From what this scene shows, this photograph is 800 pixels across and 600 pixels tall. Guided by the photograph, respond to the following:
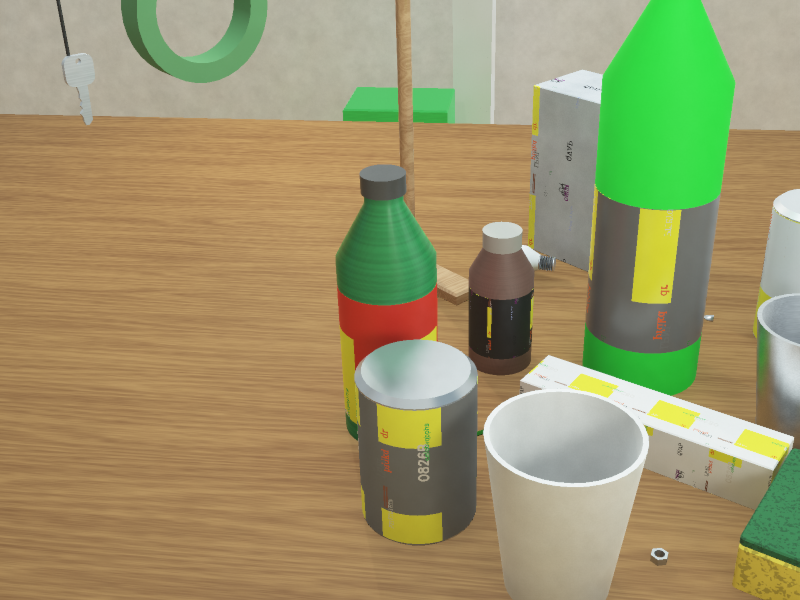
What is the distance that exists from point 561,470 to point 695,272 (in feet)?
0.661

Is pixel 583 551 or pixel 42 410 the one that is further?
pixel 42 410

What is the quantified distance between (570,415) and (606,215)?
18.4cm

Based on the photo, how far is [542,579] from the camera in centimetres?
55.7

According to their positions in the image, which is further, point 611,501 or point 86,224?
point 86,224

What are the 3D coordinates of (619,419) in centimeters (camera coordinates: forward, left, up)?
(57.1, -12.4, -6.7)

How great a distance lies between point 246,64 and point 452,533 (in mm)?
2930

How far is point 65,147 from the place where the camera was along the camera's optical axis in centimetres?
128.4

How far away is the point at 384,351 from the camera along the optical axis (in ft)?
2.045

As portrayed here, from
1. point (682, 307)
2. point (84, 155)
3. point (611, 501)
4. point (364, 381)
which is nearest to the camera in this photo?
point (611, 501)

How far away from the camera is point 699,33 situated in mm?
652

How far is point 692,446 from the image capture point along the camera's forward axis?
25.89 inches

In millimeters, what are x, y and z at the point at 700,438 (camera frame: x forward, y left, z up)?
(658, -195, -90)

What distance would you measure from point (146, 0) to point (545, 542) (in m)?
0.444

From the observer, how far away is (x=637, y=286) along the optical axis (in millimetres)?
720

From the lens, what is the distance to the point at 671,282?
2.345ft

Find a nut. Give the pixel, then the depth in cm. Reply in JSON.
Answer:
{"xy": [657, 559], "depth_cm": 60.6}

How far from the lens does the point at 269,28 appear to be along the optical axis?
10.781ft
